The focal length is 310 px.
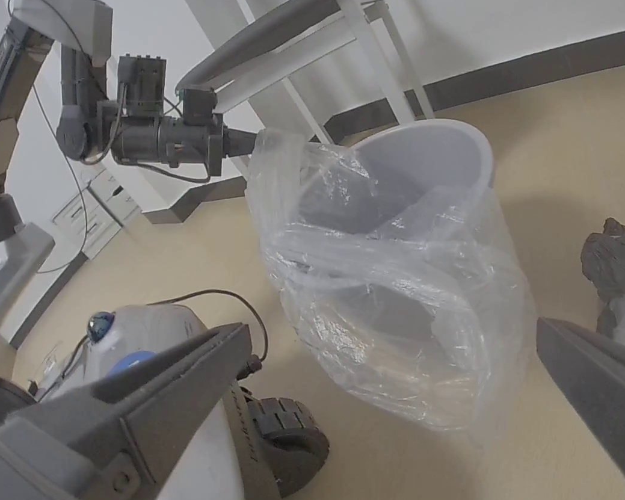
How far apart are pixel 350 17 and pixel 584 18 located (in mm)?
620

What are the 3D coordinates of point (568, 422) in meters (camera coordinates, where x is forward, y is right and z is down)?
(0.242, 0.241, 0.196)

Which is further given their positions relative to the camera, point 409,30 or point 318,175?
point 409,30

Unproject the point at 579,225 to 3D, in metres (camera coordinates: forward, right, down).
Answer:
(0.349, 0.382, -0.015)

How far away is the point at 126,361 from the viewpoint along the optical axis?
0.30 meters

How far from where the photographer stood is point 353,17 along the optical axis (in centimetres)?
35.7

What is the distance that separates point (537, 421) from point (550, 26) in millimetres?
822

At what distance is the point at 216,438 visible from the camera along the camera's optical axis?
0.761 feet

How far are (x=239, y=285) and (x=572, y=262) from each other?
714mm

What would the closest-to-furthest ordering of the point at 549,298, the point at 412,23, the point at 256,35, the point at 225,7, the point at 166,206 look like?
the point at 549,298 → the point at 256,35 → the point at 412,23 → the point at 225,7 → the point at 166,206

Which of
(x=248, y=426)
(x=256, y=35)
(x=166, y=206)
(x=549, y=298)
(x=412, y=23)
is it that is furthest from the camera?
(x=166, y=206)

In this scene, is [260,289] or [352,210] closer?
[352,210]

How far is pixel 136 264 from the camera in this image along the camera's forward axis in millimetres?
1528

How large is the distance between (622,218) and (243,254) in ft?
2.88

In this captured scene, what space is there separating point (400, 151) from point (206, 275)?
0.77 meters

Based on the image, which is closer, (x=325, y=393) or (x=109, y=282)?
(x=325, y=393)

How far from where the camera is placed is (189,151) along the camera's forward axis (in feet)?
1.10

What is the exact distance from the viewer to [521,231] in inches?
16.36

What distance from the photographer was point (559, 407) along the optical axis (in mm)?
256

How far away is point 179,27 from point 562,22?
1.03 metres

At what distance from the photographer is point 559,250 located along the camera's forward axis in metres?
0.35

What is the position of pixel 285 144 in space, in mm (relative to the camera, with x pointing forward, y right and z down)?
(361, -35, -123)

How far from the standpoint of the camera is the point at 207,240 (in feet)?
3.81
